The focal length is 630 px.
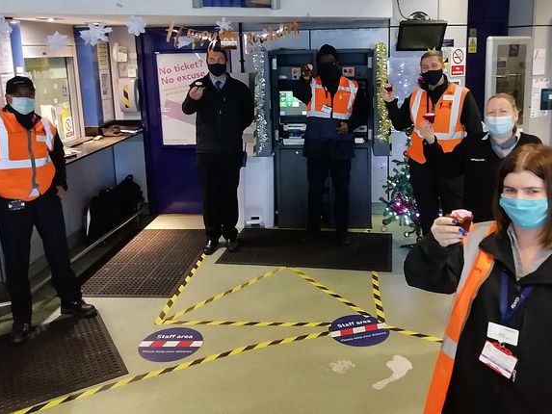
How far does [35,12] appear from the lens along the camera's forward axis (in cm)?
463

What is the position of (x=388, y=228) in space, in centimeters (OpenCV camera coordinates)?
(114, 22, 632)

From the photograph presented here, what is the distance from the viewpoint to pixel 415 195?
483 cm

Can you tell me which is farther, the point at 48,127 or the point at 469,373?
the point at 48,127

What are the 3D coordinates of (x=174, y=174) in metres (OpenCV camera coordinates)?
(-1.12, -0.36, 6.95)

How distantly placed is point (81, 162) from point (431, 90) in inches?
134

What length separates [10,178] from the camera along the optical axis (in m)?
4.00

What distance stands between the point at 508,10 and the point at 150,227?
5.03 meters

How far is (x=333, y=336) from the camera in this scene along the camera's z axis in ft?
13.2

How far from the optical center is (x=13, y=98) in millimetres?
3983

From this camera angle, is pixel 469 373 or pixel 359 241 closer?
pixel 469 373

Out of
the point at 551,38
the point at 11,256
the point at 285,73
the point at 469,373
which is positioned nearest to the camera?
the point at 469,373

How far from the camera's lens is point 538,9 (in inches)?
283

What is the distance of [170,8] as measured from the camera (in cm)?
500

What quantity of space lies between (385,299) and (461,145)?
1.48 meters

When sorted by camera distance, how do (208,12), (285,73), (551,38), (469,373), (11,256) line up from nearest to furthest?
1. (469,373)
2. (11,256)
3. (208,12)
4. (285,73)
5. (551,38)

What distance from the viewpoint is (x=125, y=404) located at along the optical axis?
11.0 ft

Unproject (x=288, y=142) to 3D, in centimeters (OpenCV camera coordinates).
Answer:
(12, -64, 619)

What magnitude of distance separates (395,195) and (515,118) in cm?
231

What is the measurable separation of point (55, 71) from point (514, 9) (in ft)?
17.5

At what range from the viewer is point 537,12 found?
23.5ft

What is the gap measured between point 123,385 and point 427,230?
2520 millimetres
